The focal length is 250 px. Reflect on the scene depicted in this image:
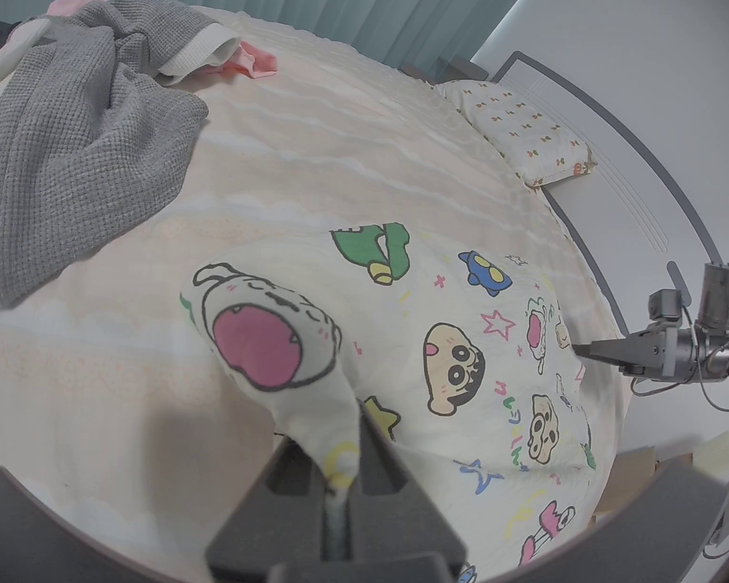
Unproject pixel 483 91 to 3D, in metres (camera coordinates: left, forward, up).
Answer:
(-0.542, 0.812, 0.838)

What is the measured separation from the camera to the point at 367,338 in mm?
94

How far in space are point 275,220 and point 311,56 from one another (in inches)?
21.04

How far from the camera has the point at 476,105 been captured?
0.78 meters

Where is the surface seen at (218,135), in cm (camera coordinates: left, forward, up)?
(11.0, 14.5, 11.9)

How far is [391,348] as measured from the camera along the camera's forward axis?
0.10 metres

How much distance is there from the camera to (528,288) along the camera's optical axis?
18.9 cm

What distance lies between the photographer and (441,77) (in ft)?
3.77

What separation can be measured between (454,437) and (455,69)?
1.67 m

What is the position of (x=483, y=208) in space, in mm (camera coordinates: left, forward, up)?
(-174, 328, 116)

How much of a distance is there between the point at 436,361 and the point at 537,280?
160 millimetres

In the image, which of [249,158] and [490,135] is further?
[490,135]

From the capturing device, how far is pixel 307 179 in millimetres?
166

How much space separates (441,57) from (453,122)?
105.7 cm

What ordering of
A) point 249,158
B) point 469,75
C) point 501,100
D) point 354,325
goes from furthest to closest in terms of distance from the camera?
point 469,75 → point 501,100 → point 249,158 → point 354,325

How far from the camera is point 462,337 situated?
0.412 ft

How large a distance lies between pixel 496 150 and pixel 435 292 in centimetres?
87.2

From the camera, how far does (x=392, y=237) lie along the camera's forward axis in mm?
114

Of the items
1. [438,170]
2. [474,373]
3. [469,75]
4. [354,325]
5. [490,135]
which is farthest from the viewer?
[469,75]

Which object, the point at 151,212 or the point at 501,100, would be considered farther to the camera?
the point at 501,100

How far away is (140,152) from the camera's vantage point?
88mm

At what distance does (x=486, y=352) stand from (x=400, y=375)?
60mm

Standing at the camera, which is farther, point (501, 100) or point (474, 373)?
point (501, 100)
